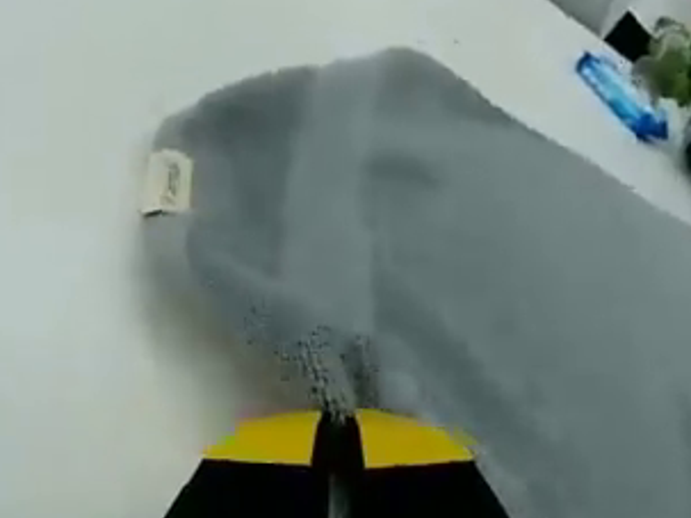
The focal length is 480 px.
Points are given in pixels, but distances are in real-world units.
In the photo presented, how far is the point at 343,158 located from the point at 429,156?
0.211 feet

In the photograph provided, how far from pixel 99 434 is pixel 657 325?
34.1 centimetres

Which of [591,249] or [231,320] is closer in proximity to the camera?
[231,320]

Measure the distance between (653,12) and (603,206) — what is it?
1.499 metres

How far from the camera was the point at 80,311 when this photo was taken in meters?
0.144

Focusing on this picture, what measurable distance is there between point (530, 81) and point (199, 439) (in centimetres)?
50.5

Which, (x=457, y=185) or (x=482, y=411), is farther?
(x=457, y=185)

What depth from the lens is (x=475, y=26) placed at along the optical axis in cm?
53.5

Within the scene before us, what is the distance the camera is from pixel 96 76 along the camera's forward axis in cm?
20.7

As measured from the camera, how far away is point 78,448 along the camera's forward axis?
0.393ft

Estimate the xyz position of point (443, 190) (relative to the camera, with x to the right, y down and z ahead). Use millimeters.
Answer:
(54, -37, 261)

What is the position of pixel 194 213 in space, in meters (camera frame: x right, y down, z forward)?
(-0.056, -0.017, 0.174)

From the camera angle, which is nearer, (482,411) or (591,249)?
(482,411)

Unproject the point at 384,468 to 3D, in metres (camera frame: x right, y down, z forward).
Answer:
(0.008, 0.041, 0.089)

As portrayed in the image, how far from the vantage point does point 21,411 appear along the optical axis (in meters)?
0.117

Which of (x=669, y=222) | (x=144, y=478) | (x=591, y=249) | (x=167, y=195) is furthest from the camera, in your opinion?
(x=669, y=222)

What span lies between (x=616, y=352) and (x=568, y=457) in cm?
9.0

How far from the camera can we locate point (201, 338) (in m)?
0.158

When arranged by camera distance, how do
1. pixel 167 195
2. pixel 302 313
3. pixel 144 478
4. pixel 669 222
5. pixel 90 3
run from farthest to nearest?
pixel 669 222, pixel 90 3, pixel 167 195, pixel 302 313, pixel 144 478

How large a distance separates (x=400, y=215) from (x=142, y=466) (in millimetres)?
161

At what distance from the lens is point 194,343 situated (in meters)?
0.157

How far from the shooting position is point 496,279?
24.0 centimetres

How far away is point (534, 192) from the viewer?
1.018 ft
